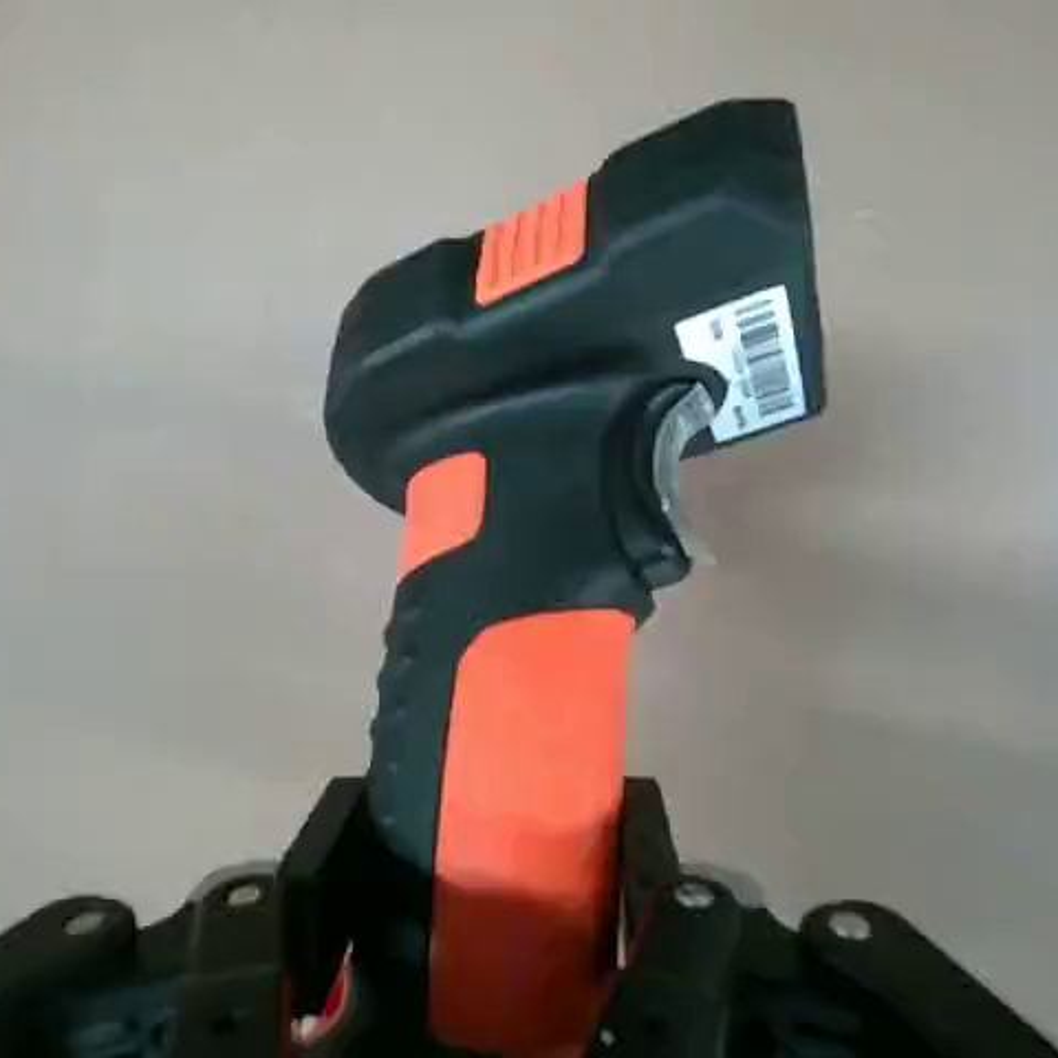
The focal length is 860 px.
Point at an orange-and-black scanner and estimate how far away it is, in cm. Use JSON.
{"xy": [530, 369], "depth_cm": 13.7}
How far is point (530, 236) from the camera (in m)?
0.138
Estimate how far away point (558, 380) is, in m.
0.137
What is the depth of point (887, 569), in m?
0.300
